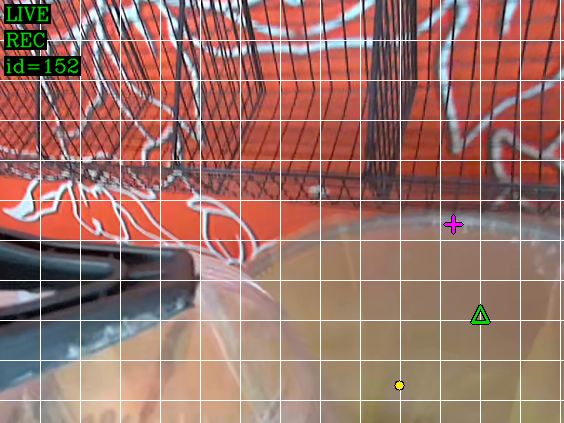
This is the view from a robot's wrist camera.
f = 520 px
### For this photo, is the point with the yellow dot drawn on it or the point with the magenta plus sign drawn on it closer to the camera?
point with the magenta plus sign drawn on it

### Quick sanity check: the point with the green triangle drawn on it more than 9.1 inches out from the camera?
yes

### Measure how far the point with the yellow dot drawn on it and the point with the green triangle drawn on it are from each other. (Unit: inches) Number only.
3.8

